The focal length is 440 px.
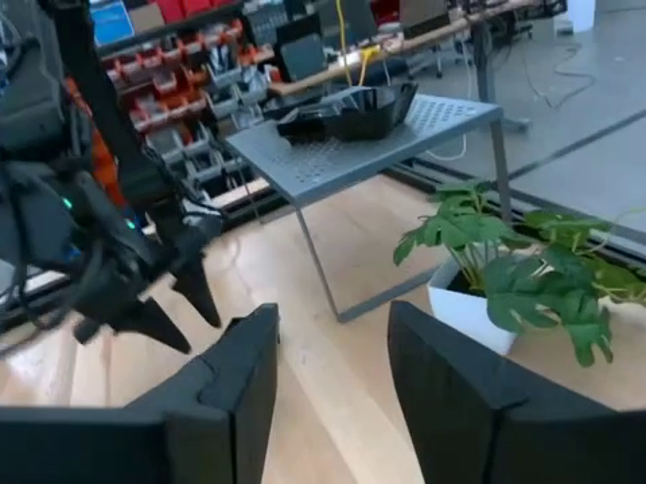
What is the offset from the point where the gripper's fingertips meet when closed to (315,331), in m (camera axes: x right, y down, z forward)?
(-0.010, 0.076, 0.351)

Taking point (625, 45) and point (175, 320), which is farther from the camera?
point (625, 45)

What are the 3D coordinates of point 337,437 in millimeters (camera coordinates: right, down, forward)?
(10, 156, 344)

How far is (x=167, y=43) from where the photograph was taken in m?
1.933

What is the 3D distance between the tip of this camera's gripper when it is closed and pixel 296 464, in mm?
272

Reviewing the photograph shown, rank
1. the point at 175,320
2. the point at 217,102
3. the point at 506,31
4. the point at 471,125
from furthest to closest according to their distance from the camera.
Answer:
the point at 506,31 > the point at 217,102 > the point at 175,320 > the point at 471,125

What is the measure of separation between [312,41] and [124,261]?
2.021 m

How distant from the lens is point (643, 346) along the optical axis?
1.141 feet

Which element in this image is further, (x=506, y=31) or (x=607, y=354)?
(x=506, y=31)

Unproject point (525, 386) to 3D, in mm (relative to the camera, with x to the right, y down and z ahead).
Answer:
(29, 21, 65)

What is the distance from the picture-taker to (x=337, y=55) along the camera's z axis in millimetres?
2234

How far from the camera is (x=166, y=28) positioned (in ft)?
6.161

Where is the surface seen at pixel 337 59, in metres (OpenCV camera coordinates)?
(0.067, -0.932, 2.227)

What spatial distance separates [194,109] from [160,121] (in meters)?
0.175

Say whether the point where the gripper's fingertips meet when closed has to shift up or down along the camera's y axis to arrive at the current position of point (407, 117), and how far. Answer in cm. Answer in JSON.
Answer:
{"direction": "up", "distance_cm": 15.7}

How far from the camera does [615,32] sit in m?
3.939

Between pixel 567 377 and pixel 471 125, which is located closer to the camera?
pixel 567 377

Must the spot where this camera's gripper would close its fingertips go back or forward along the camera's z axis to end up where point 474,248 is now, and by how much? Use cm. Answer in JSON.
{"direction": "forward", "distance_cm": 23.7}

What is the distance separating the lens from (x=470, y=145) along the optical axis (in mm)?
2741

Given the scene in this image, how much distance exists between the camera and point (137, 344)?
0.521 m

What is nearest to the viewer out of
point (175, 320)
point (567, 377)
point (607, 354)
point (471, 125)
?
point (607, 354)

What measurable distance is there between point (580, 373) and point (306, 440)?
21.7cm

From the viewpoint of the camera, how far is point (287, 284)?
549 mm

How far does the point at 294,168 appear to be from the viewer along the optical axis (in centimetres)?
44.8

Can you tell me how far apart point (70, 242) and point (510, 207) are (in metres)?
0.439

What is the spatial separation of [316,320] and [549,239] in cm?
23.9

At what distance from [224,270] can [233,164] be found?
1.672 metres
